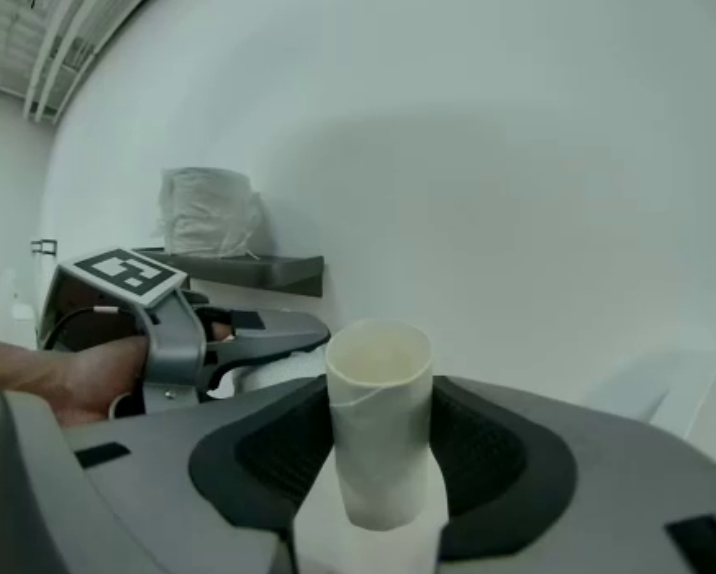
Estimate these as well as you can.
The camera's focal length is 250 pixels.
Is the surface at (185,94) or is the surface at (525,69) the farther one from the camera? the surface at (185,94)
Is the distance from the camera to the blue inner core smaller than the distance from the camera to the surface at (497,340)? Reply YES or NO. I can't spot any blue inner core.
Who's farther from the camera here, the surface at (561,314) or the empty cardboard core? the surface at (561,314)
